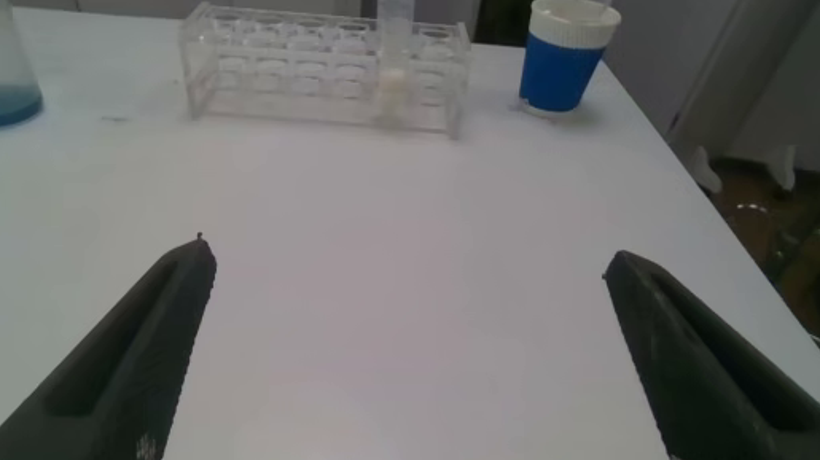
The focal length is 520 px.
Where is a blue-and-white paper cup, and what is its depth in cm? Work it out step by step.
Position in the image: (574, 24)
Opposite edges: (525, 51), (598, 62)
Apparent span = √((598 - 525)² + (62 - 51)²) = 74 px
Real span ≈ 6.4 cm
Distance from the camera = focal length · real span / apparent span = 520 · 6.4 / 74 = 45.0 cm
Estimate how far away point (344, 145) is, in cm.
43.2
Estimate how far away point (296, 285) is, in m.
0.313
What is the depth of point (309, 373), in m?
0.268
